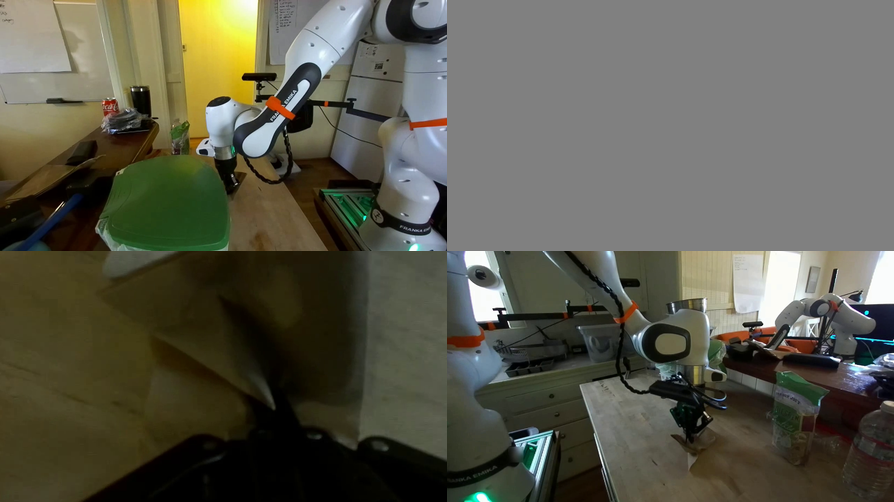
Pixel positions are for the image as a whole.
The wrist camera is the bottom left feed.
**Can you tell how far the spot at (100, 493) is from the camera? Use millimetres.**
About 97 millimetres

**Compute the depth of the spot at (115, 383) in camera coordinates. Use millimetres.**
About 172 millimetres

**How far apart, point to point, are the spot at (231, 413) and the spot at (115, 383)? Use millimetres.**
About 53 millimetres

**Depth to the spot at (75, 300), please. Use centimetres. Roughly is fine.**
About 16 centimetres

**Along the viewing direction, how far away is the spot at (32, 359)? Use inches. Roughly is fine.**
About 7 inches

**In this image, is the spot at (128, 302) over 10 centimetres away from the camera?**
Yes

